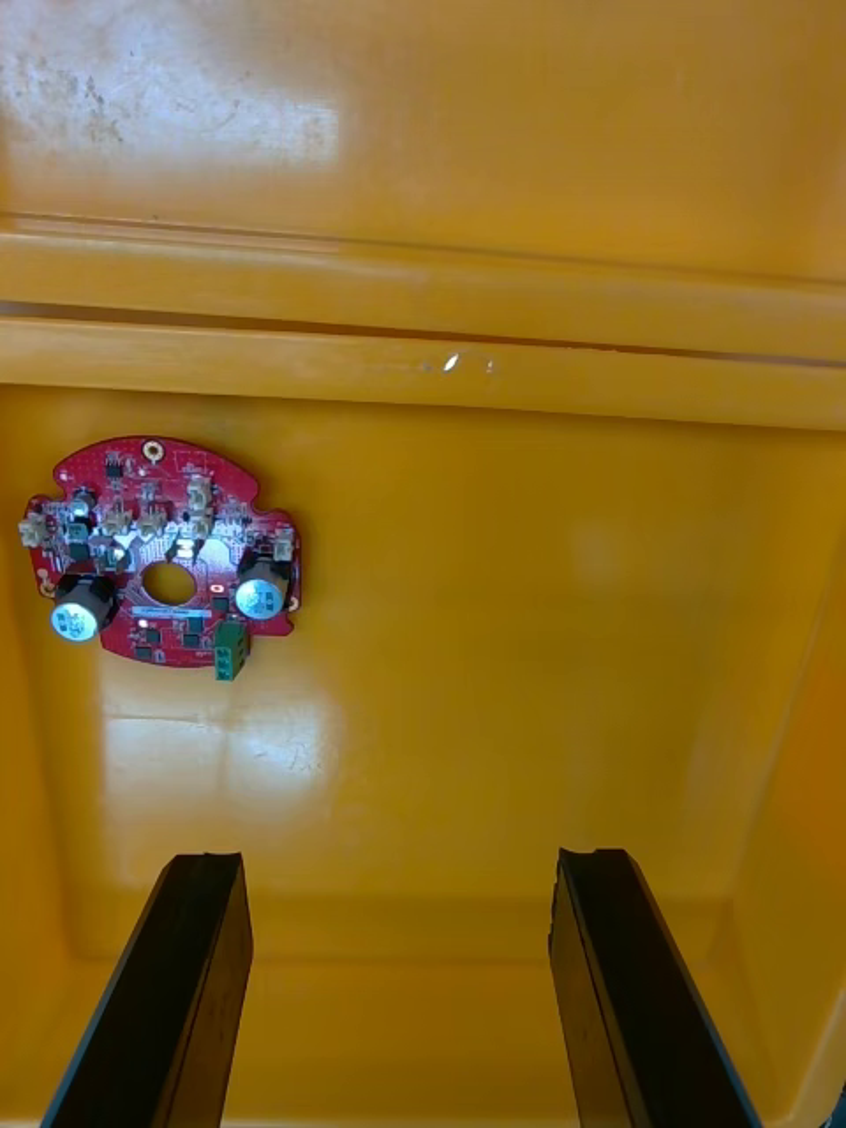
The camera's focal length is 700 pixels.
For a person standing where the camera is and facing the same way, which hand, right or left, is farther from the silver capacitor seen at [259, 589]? right
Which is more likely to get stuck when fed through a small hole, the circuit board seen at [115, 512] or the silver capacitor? the circuit board
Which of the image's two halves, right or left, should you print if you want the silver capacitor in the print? left
